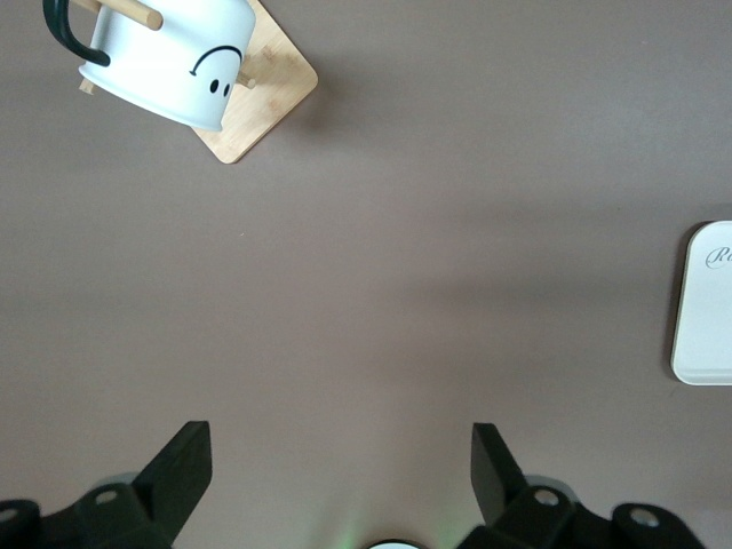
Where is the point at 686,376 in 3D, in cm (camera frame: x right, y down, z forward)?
(42.5, 13.1, 58.8)

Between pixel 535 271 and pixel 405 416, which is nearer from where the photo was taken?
pixel 535 271

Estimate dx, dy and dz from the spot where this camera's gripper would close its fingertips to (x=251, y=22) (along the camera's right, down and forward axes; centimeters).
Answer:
(-7.2, -24.0, 13.9)

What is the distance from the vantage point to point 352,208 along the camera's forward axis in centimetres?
57.3

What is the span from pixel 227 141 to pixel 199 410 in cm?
38.8

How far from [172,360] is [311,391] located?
0.207 m

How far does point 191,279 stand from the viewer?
23.97 inches

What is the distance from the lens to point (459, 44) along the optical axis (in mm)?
520

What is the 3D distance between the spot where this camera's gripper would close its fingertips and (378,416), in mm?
497

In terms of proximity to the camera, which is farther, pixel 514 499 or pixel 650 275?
pixel 650 275

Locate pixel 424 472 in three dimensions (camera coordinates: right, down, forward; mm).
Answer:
(82, 289, 659)

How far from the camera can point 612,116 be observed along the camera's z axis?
529 millimetres

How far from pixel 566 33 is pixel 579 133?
114mm

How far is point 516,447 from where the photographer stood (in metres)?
0.640

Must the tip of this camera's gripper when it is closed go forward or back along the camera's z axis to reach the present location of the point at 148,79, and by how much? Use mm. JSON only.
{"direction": "forward", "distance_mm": 109}

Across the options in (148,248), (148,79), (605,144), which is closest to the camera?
(148,79)

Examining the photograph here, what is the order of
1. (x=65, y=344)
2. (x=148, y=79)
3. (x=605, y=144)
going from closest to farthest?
(x=148, y=79) → (x=605, y=144) → (x=65, y=344)

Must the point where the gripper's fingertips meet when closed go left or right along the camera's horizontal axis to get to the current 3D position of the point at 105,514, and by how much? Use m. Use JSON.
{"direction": "left", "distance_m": 0.049}

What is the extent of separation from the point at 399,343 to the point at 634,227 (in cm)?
33.7

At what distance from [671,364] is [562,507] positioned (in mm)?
606

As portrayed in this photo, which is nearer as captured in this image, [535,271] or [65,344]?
[535,271]

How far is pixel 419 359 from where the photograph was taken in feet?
2.023

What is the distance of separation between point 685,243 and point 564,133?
212mm

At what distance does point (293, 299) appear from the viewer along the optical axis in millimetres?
607

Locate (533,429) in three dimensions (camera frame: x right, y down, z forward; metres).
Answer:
(0.235, 0.215, 0.632)

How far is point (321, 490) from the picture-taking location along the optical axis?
2.221ft

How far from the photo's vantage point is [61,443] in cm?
68.4
